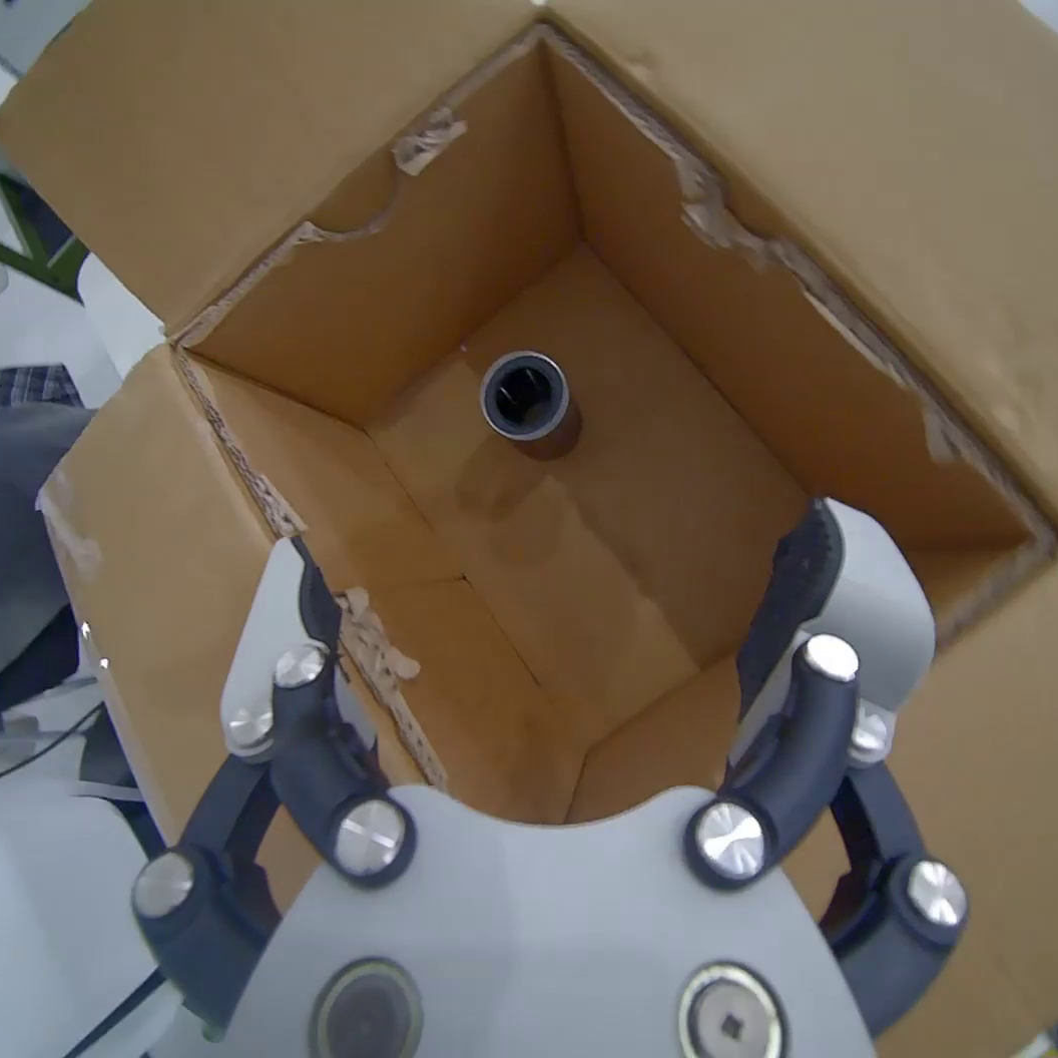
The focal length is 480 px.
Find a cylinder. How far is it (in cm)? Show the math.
Pixel: (528, 406)
Opposite edges: (487, 423), (569, 391)
Span in the image = sqrt((569 - 487)**2 + (423 - 391)**2) = 88 px
Actual span ~ 5.0 cm
Depth = focal length * actual span / span in the image = 480 * 5.0 / 88 = 27.3 cm
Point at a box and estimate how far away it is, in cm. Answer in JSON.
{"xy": [884, 258], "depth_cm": 15.8}
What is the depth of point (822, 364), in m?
0.19
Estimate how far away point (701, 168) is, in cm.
18.2
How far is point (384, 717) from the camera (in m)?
0.18
